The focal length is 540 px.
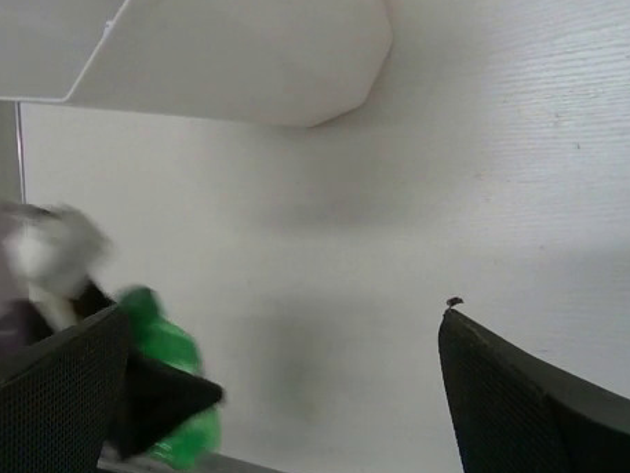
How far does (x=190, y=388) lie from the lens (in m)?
0.379

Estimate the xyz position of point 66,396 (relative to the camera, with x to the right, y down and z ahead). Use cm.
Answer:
(-5.1, 3.3, 10.9)

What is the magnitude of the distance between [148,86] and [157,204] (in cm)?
37.2

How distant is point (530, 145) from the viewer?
1.389ft

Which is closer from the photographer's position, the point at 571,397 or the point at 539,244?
the point at 571,397

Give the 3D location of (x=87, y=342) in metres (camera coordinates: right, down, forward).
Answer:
(-0.052, 0.024, 0.120)

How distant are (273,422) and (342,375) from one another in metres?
0.107

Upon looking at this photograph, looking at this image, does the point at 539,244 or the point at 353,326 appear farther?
the point at 353,326

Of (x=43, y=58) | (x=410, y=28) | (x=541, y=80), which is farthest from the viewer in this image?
(x=410, y=28)

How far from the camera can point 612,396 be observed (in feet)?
0.287

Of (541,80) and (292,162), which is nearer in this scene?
(541,80)

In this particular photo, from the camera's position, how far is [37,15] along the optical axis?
0.365 m

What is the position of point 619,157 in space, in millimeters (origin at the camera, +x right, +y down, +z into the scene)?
(218, -56, 390)

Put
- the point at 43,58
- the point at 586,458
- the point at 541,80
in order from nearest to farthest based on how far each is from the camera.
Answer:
1. the point at 586,458
2. the point at 43,58
3. the point at 541,80

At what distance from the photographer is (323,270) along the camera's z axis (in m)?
0.532

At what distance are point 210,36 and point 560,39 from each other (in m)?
0.267

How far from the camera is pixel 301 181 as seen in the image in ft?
1.782

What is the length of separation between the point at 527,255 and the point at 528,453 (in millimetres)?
363

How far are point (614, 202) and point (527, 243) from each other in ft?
0.221

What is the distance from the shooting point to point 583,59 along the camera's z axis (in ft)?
1.315

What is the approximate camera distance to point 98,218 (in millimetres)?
729

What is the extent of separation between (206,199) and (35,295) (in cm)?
32.1

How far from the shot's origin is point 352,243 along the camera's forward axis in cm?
51.3
